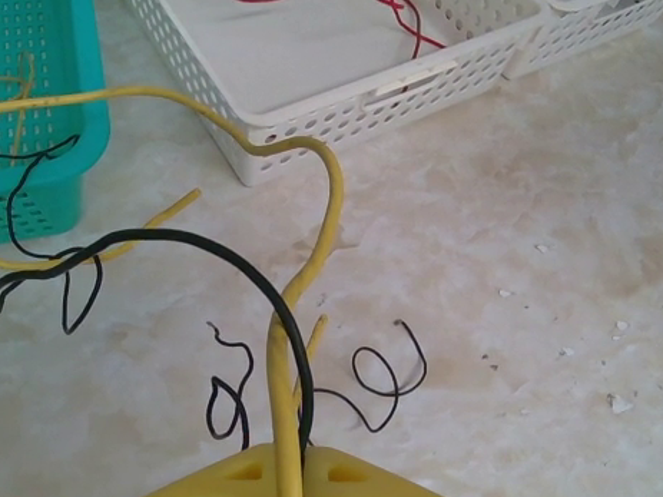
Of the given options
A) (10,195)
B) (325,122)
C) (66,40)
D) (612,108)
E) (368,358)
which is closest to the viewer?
(10,195)

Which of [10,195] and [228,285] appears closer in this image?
[10,195]

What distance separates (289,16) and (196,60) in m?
0.175

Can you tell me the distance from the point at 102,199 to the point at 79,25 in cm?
11.5

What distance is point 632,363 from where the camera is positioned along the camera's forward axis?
38.0cm

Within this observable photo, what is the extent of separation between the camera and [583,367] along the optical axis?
37.2cm

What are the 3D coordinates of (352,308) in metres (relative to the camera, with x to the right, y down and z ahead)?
(0.013, 0.039, 0.367)

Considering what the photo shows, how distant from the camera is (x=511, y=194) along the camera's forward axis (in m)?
0.437

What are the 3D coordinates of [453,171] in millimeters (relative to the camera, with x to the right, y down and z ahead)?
(92, -59, 440)

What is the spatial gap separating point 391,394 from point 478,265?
0.117 m

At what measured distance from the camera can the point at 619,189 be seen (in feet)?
1.498

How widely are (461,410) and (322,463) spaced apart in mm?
281

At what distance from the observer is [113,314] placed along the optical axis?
33.9 cm

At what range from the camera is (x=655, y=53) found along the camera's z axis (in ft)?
1.809

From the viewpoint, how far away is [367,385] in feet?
1.125

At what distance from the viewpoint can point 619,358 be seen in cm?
38.0

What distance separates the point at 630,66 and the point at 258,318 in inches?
16.65

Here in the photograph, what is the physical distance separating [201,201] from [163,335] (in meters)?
0.102

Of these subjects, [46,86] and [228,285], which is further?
[46,86]

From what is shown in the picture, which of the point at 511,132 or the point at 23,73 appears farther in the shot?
the point at 511,132

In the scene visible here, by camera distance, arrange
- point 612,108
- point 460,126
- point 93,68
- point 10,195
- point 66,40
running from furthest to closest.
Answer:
1. point 612,108
2. point 460,126
3. point 66,40
4. point 93,68
5. point 10,195

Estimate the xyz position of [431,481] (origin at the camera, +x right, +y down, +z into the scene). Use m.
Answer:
(0.057, 0.133, 0.319)

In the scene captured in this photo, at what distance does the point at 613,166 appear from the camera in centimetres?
46.8
